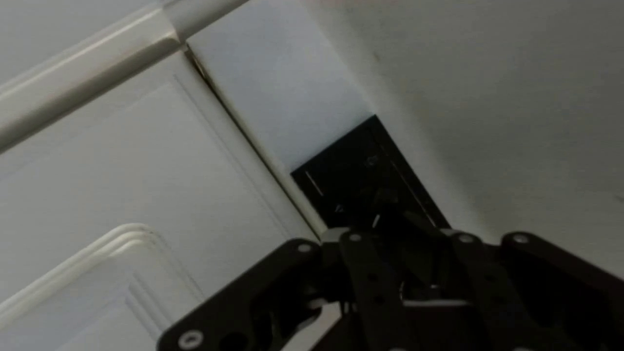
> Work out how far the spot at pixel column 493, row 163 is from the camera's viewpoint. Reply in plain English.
The camera's distance to the spot at pixel column 493, row 163 comes out to 15 cm.
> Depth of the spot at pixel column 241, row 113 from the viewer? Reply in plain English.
The spot at pixel column 241, row 113 sits 17 cm from the camera.
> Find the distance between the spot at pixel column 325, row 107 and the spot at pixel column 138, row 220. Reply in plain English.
Between the spot at pixel column 325, row 107 and the spot at pixel column 138, row 220, the distance is 10 cm.
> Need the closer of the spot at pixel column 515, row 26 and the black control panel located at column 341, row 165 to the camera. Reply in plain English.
Checking the spot at pixel column 515, row 26 against the black control panel located at column 341, row 165, the one with less depth is the spot at pixel column 515, row 26.
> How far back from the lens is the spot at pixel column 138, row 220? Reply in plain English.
The depth at the spot at pixel column 138, row 220 is 16 cm.
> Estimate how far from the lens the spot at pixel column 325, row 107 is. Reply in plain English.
The estimated depth of the spot at pixel column 325, row 107 from the camera is 17 cm.
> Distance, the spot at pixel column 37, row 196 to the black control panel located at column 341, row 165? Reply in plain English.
The straight-line distance between the spot at pixel column 37, row 196 and the black control panel located at column 341, row 165 is 14 cm.
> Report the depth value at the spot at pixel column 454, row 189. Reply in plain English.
The spot at pixel column 454, row 189 sits 17 cm from the camera.
